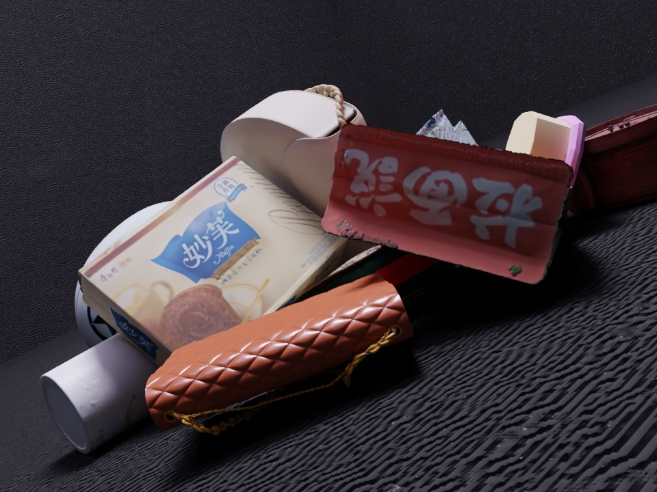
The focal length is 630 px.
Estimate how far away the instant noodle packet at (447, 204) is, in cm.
52.5
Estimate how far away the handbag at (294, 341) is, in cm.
44.2
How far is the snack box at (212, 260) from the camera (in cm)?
59.3
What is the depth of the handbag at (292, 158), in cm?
68.5
